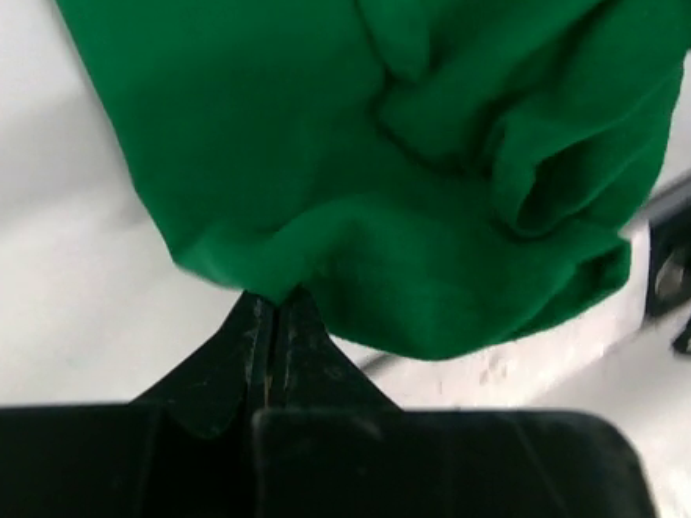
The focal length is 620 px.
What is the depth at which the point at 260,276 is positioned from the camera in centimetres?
13.9

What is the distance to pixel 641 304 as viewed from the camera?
385 mm

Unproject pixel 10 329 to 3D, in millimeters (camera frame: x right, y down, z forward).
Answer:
(-111, 23, 196)

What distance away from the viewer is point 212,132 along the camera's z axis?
19.3 cm

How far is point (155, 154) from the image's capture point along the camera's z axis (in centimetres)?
18.9

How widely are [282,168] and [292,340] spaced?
0.365 ft

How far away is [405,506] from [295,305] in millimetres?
94

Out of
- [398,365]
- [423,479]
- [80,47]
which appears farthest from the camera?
[398,365]

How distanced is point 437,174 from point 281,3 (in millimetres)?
77

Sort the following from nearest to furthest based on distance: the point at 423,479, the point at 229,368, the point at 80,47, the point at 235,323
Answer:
the point at 423,479
the point at 229,368
the point at 235,323
the point at 80,47

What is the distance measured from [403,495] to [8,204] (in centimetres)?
18.2

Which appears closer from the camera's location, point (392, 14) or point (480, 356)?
point (392, 14)

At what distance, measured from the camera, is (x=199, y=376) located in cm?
8.9

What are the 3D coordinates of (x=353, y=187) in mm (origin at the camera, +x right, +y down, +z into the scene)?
(3, -25, 211)

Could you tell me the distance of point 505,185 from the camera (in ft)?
0.614

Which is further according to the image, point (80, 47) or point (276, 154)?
point (276, 154)

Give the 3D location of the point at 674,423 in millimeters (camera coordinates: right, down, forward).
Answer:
(256, 128, 498)

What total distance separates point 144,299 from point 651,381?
0.370 m

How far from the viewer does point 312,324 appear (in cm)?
11.4

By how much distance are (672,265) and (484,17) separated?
25.1 cm

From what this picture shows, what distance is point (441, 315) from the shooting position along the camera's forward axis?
17.3cm

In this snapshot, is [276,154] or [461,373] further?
[461,373]

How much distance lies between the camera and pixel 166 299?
0.727 ft
